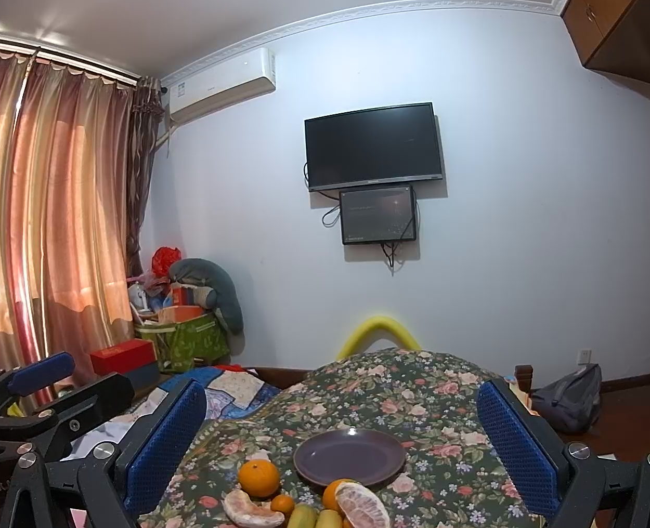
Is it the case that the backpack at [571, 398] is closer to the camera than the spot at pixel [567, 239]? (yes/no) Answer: yes
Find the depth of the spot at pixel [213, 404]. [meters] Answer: 1.07 m
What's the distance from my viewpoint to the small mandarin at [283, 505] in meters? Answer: 0.35 m
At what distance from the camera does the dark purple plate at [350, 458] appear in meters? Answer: 0.50 m
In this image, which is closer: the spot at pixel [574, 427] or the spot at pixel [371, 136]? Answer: the spot at pixel [574, 427]
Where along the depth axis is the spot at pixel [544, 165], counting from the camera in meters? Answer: 1.40 m
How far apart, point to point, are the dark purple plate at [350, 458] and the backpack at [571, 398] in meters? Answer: 1.30 m
